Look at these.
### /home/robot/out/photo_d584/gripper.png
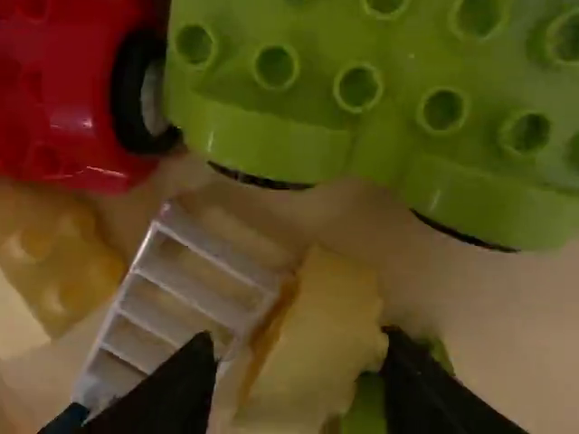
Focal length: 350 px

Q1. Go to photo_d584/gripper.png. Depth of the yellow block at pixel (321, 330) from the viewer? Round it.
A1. 8 cm

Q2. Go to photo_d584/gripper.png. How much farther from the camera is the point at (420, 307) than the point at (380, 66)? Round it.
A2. 4 cm

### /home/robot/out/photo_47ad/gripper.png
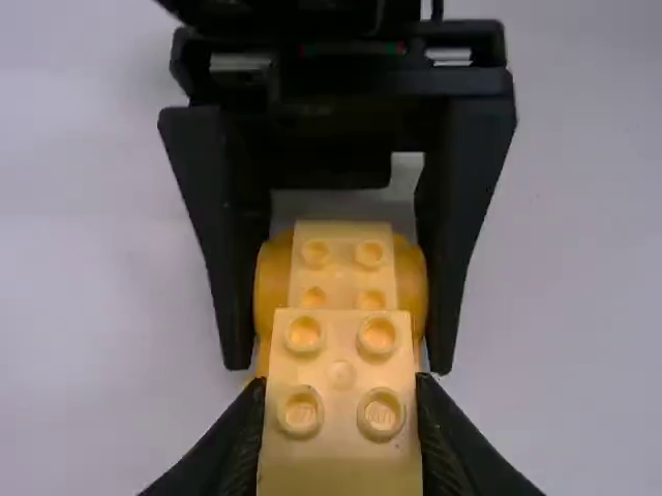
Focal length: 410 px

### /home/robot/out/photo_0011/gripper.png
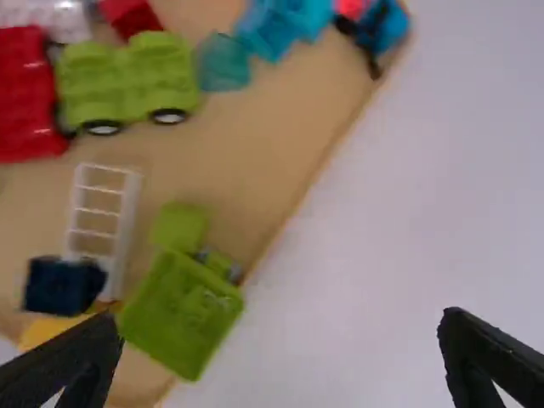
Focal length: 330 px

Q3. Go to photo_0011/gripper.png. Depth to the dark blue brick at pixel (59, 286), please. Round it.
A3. 20 cm

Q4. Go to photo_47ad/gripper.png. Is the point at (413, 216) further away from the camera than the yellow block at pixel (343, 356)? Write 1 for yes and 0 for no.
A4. 1

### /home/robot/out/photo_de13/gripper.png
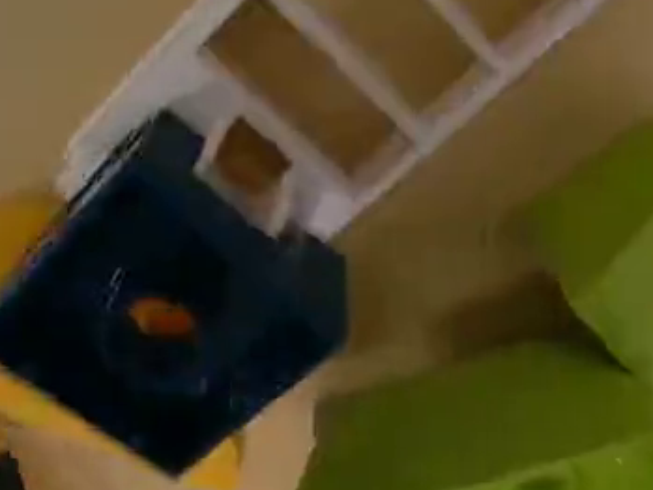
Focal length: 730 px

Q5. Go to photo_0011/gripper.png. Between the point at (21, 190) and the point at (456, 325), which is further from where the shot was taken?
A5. The point at (21, 190)

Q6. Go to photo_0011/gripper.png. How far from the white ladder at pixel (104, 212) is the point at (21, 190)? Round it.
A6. 7 cm

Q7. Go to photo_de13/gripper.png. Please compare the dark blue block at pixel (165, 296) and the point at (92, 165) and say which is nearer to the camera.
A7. The dark blue block at pixel (165, 296)

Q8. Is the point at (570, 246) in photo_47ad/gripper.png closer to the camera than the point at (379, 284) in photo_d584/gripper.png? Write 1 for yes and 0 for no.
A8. 0

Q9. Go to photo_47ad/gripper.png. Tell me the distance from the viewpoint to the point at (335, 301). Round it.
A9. 12 cm

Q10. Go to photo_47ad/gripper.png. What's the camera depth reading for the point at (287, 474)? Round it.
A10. 8 cm

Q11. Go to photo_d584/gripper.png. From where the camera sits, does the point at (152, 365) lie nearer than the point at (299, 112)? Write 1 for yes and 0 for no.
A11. 0

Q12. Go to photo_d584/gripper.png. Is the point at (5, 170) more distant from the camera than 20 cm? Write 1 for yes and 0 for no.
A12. 0

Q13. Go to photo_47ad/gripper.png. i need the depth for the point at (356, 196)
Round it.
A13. 19 cm

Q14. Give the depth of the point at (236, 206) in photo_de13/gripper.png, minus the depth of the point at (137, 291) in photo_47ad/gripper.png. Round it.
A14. -6 cm

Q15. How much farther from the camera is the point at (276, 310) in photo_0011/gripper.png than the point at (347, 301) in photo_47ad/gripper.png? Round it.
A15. 14 cm

